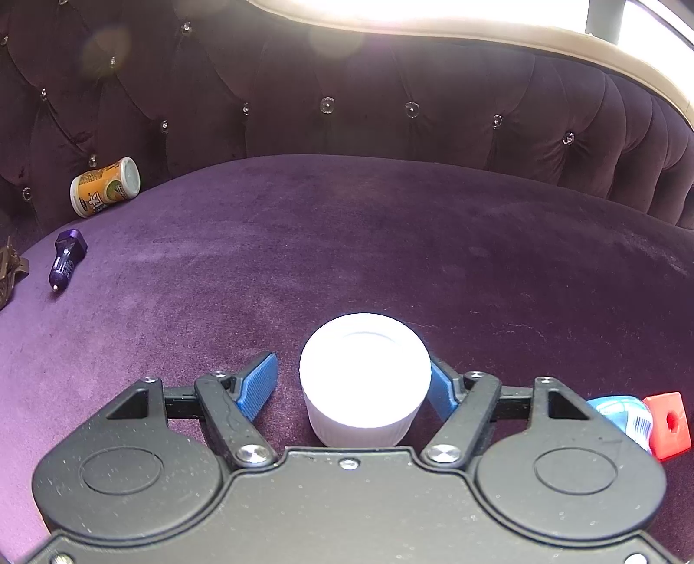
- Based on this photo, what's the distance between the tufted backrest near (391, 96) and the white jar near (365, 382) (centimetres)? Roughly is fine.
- About 32 centimetres.
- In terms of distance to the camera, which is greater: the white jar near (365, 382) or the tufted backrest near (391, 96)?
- The tufted backrest.
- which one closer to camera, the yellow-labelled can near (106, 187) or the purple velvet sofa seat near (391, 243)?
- The purple velvet sofa seat.
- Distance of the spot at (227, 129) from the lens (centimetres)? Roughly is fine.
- About 32 centimetres.
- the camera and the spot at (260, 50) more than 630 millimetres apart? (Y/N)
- N.
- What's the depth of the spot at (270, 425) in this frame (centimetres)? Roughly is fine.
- About 13 centimetres.
